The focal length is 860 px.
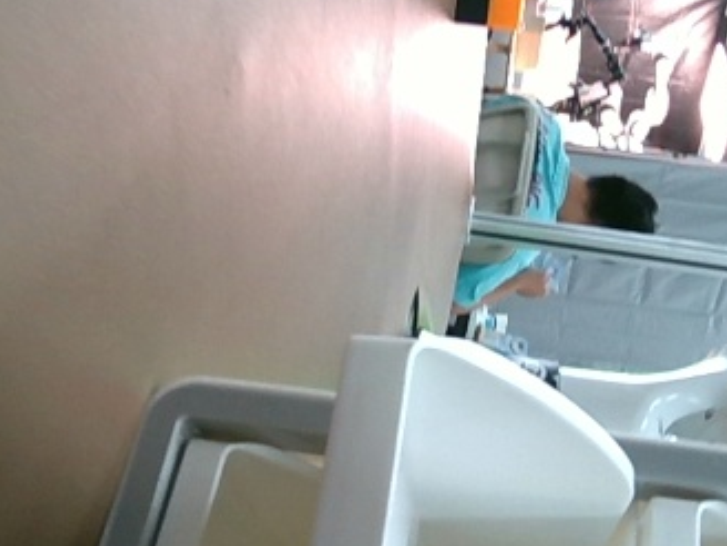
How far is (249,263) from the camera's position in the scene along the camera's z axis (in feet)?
1.093

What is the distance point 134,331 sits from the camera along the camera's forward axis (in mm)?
239

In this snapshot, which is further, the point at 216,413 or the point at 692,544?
the point at 216,413

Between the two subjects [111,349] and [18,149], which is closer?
[18,149]

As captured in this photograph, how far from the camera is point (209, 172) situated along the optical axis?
280 mm

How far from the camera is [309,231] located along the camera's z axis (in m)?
0.419

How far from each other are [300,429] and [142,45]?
0.114m

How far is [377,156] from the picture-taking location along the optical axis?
0.582 m

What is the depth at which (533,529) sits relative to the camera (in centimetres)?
21.5

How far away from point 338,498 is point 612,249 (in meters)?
1.383

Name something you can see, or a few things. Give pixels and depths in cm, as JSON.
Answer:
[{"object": "white lip", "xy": [455, 442], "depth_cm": 19.2}]

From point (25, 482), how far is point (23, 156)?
7.2 cm

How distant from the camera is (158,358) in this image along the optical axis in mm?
259

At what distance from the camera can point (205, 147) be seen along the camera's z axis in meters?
0.274

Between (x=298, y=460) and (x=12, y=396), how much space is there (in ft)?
0.327

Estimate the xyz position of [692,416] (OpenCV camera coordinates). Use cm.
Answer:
(32.6, 14.2, 83.3)

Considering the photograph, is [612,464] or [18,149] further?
[612,464]

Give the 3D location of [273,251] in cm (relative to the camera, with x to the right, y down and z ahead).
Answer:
(-3.8, -0.9, 36.6)
